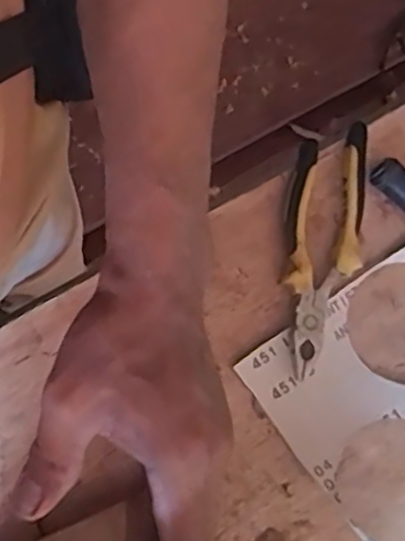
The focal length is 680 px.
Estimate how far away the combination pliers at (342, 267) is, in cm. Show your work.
Edges: (313, 139), (301, 380)
Real span across the line of sight ≈ 20.2 cm
Apparent span = √((313 - 301)² + (380 - 139)²) = 241 px
Depth = focal length × real span / apparent span = 680 × 20.2 / 241 = 57.0 cm
